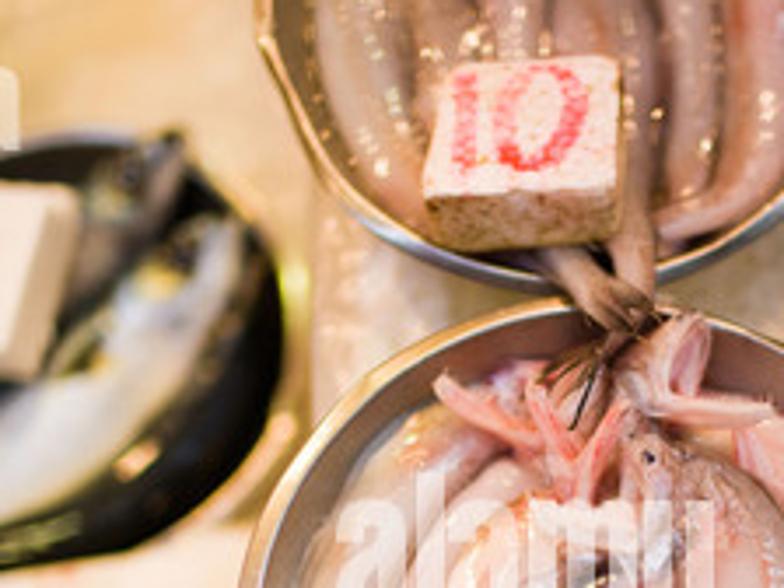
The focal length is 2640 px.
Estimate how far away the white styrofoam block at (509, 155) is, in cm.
91.9
